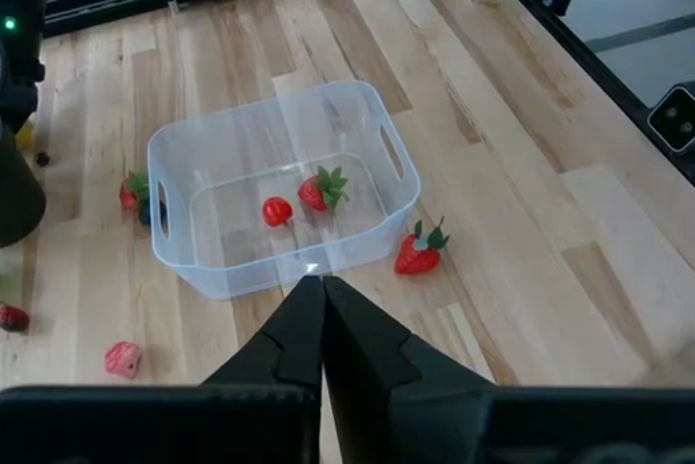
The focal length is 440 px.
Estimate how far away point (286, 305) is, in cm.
8.8
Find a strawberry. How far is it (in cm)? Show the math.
Position in the image: (419, 250)
Opposite edges: (405, 239), (439, 253)
Size in the image = √((439 − 405)² + (253 − 239)²) = 37 px
Physical size ≈ 2.9 cm
Depth = focal length × physical size ÷ size in the image = 440 × 2.9 ÷ 37 = 34.5 cm
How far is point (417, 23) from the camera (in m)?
0.521
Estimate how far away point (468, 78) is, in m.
0.462
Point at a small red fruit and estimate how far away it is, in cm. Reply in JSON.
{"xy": [277, 210], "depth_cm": 38.8}
